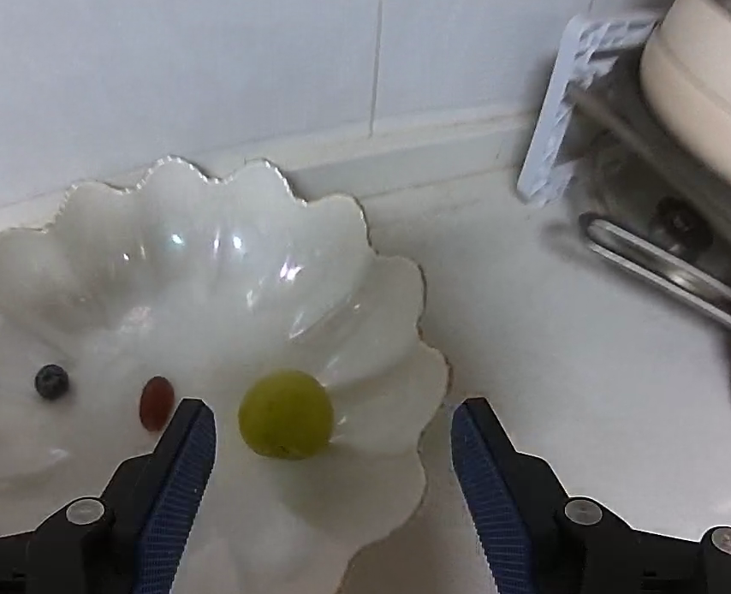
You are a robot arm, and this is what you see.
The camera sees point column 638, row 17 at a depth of 11.7 inches.
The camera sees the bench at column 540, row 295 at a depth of 14.4 inches.
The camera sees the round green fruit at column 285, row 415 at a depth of 9.8 inches.
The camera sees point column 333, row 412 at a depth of 10.2 inches.
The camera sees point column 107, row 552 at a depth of 2.7 inches.
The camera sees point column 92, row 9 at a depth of 9.0 inches.
